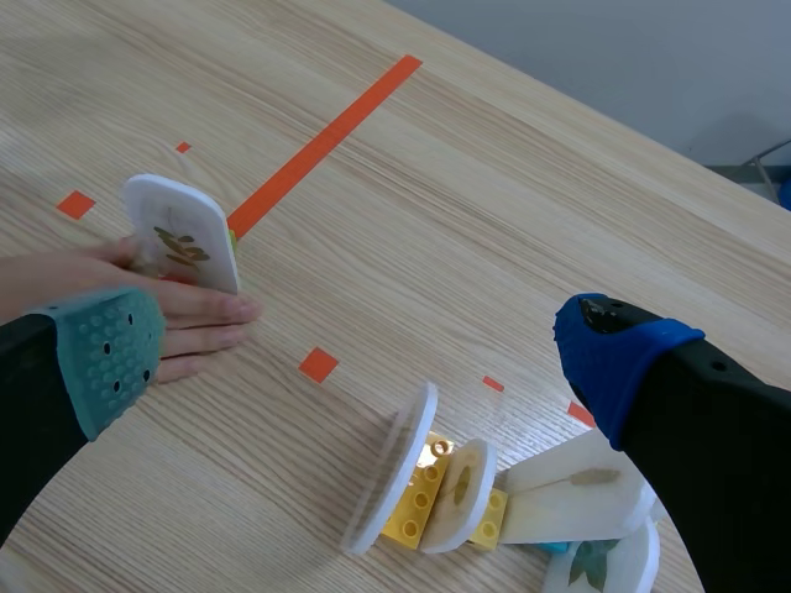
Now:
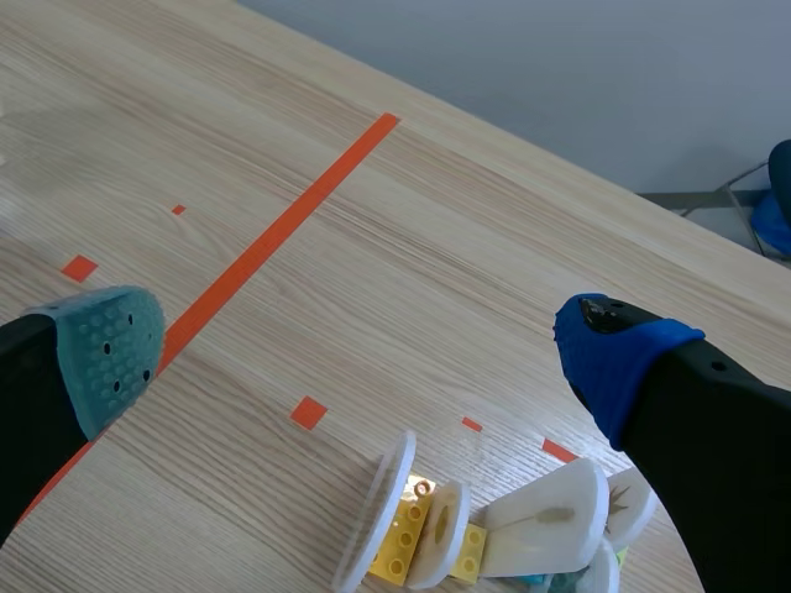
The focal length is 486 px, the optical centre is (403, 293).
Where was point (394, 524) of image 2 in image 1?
[410, 484]
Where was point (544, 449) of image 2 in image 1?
[570, 412]
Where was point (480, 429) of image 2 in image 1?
[501, 389]
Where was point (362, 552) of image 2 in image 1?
[375, 513]
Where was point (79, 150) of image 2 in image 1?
[78, 81]
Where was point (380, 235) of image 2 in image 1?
[398, 182]
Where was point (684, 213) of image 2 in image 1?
hidden
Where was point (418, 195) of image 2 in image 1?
[440, 142]
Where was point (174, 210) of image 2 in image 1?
[179, 148]
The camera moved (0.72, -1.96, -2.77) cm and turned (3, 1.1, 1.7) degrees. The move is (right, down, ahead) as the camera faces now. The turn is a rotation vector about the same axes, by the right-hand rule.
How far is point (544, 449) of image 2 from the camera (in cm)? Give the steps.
Match in image 1: (570, 412)
Lens distortion: small
With the camera's turn undone = (570, 412) rotated by (-3, -1.1, -1.7) degrees = (566, 434)
Parallax in x = 566 - 544 = 22 px
Pixels from centre = 566 - 403 = 163 px
Depth = (focal length · move right - pixels from centre · move ahead) / parallax = (486 · 0.72 - 163 · (-2.77)) / 22 = (349.92 - (-451.51)) / 22 = 801.43 / 22 = 36.4 cm
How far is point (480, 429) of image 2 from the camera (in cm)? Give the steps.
Match in image 1: (501, 389)
Lens distortion: small
With the camera's turn undone = (501, 389) rotated by (-3, -1.1, -1.7) degrees = (496, 412)
Parallax in y = 412 - 429 = -17 px
Pixels from centre = 412 - 293 = 119 px
Depth = (focal length · move down - pixels from centre · move ahead) / parallax = (486 · (-1.96) - 119 · (-2.77)) / (-17) = (-952.56 - (-329.63)) / (-17) = -622.93 / (-17) = 36.6 cm
